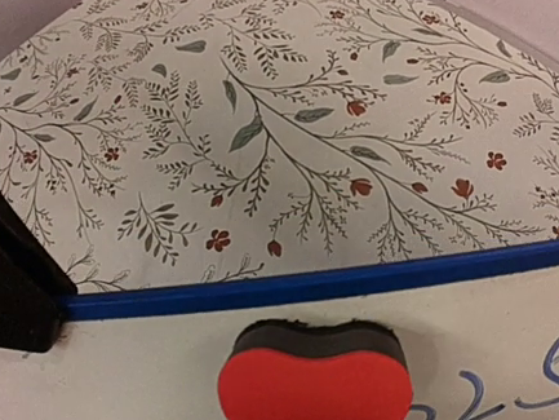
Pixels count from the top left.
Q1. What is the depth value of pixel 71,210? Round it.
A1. 0.32 metres

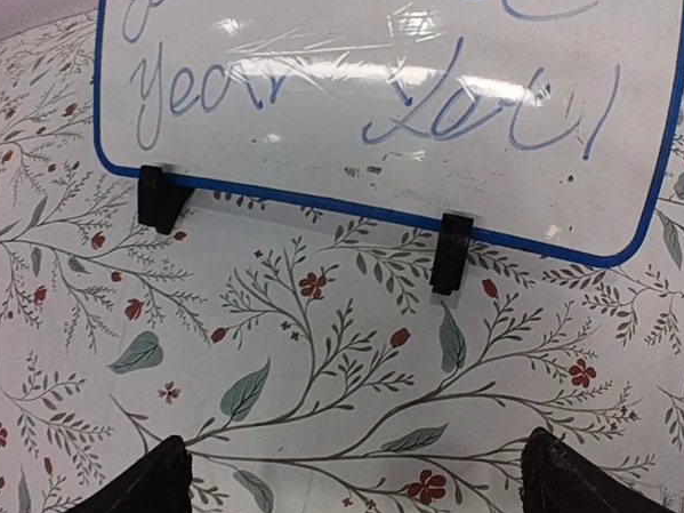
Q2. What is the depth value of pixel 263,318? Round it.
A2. 0.18 metres

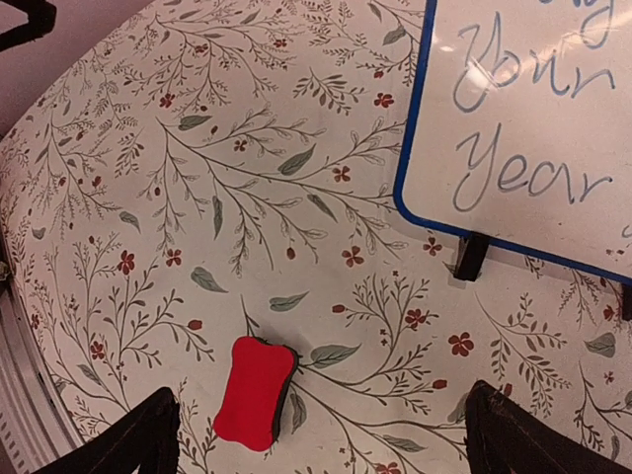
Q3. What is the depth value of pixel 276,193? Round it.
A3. 0.24 metres

